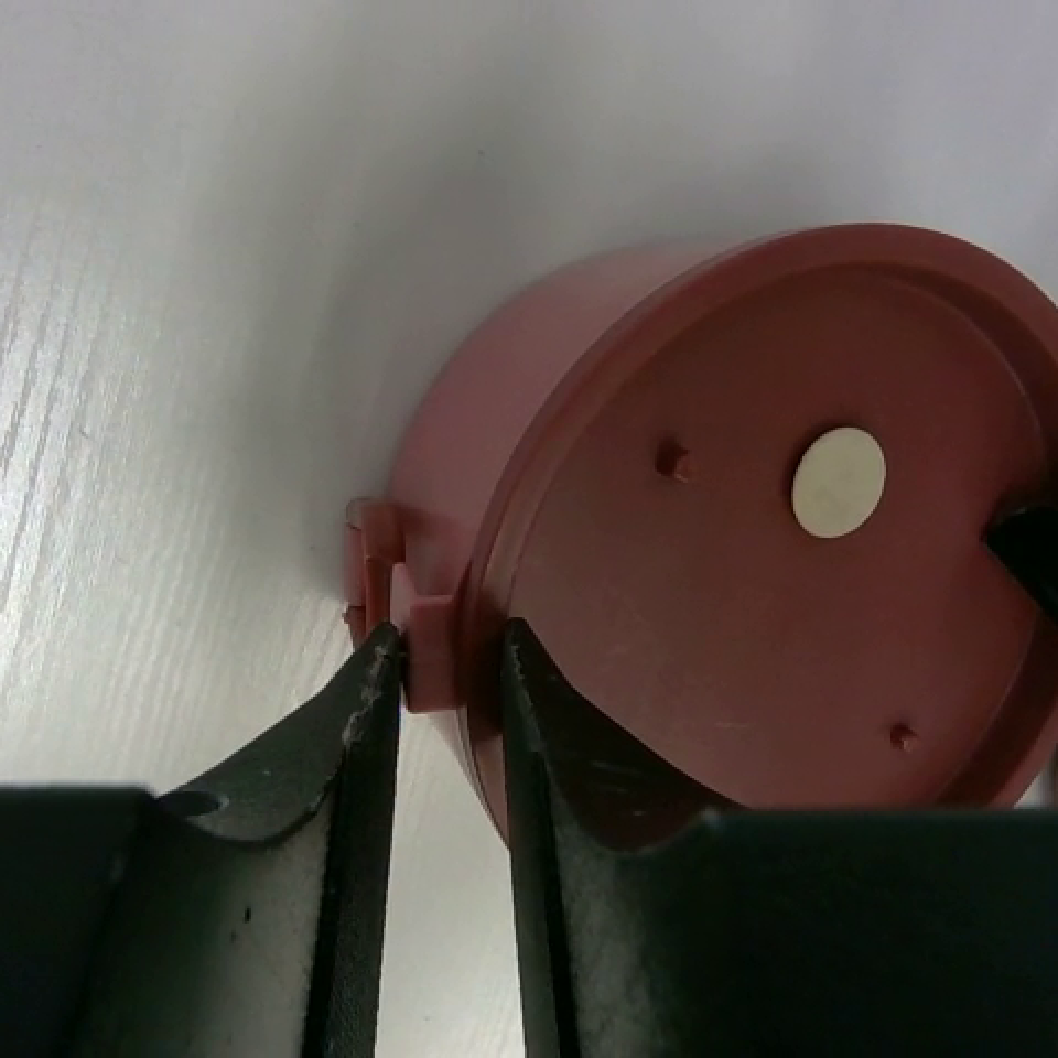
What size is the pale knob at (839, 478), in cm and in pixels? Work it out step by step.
True size: about 2.2 cm
Endpoints: (815, 537), (861, 429)
Apparent size = sqrt((861 - 815)^2 + (537 - 429)^2) = 117 px
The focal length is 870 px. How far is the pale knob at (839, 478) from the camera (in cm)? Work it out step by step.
Distance from the camera = focal length * true size / apparent size = 870 * 2.2 / 117 = 16.4 cm
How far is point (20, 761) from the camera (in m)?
0.190
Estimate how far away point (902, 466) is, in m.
0.167
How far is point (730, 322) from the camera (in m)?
0.148
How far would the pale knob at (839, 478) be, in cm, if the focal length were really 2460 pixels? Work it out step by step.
Distance from the camera = focal length * true size / apparent size = 2460 * 2.2 / 117 = 46.3 cm
